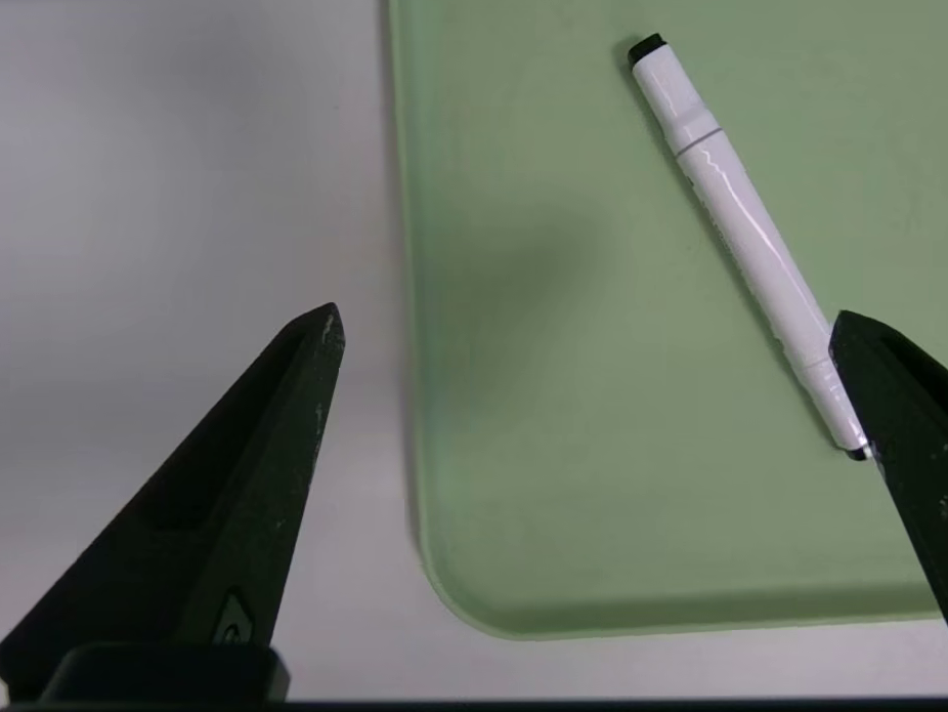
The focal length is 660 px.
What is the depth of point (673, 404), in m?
0.23
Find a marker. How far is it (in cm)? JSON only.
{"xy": [740, 229], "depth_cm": 21.0}
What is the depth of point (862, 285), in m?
0.22
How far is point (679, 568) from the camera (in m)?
0.23
